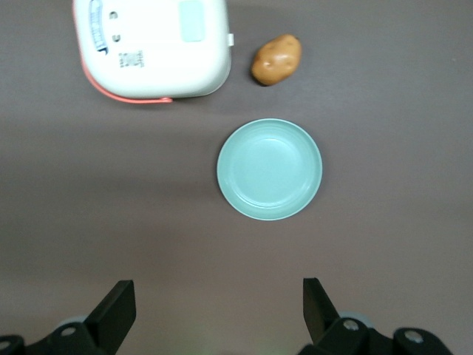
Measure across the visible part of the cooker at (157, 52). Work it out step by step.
Real span ≈ 19.5 cm
Opposite edges: (79, 52), (230, 52)
Apparent span = 230 − 79 = 151 px
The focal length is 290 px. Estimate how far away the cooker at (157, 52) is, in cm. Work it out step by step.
Depth = focal length × real span ÷ apparent span = 290 × 19.5 ÷ 151 = 37.5 cm
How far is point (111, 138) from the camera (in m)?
0.558
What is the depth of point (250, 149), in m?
0.546
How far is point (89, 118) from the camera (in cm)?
55.0
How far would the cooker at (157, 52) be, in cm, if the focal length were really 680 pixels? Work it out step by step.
Depth = focal length × real span ÷ apparent span = 680 × 19.5 ÷ 151 = 87.8 cm
